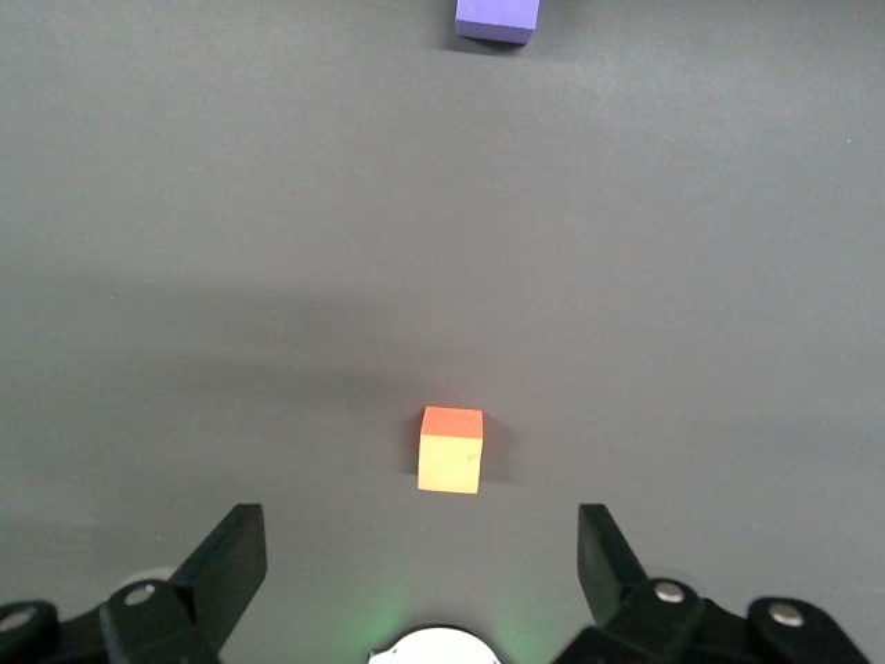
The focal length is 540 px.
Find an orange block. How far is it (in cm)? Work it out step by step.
Position in the image: (451, 451)
Edges: (446, 491), (454, 409)
Size in pixels = sqrt((454 - 446)^2 + (491 - 409)^2) = 82 px
Actual size ≈ 8.3 cm
Depth = focal length * actual size / size in pixels = 540 * 8.3 / 82 = 54.7 cm
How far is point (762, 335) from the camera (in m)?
0.528
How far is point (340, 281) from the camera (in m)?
0.531
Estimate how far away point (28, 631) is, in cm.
9.7
